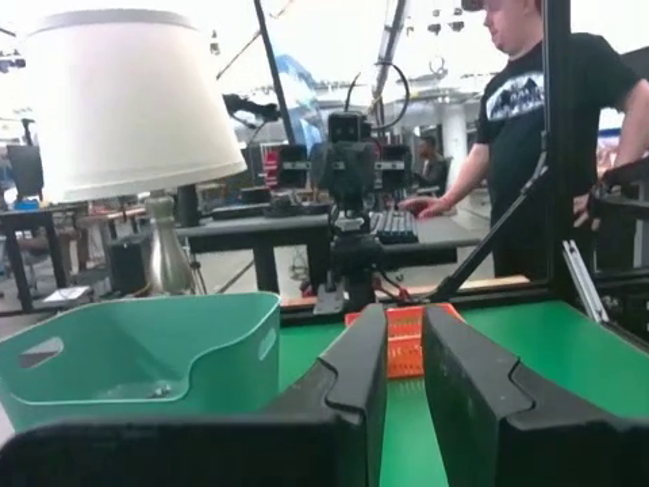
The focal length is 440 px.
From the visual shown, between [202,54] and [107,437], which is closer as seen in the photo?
[107,437]

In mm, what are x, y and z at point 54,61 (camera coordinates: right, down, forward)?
(-297, -202, 513)

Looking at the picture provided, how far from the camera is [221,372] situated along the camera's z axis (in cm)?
40.8

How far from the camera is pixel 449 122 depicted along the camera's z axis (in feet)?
14.486

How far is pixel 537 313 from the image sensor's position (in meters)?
0.651

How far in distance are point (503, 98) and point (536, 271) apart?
0.450m

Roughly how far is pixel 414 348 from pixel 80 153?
461 mm

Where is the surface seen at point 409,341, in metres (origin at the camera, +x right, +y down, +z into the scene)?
(0.109, 0.125, 0.549)

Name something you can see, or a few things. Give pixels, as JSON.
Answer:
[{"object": "dark shirt", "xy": [514, 149]}]

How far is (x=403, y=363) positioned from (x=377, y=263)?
0.855ft

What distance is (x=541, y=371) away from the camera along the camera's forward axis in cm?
48.5

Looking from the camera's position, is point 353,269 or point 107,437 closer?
point 107,437

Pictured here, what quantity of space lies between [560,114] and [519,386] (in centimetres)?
75.2

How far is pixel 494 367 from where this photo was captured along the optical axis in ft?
0.228

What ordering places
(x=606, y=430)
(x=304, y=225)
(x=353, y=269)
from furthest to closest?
(x=304, y=225) → (x=353, y=269) → (x=606, y=430)

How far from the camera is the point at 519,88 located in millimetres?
971

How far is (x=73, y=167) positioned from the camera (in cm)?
53.4

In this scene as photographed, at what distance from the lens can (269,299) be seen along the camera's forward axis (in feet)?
1.808
